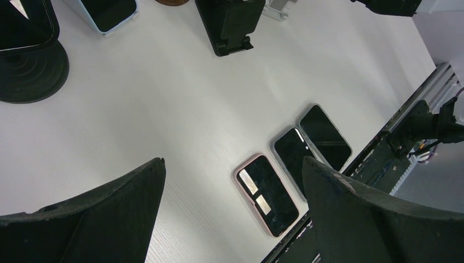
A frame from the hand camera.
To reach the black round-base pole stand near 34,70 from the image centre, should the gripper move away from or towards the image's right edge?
away from
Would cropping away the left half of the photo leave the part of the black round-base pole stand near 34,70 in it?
no
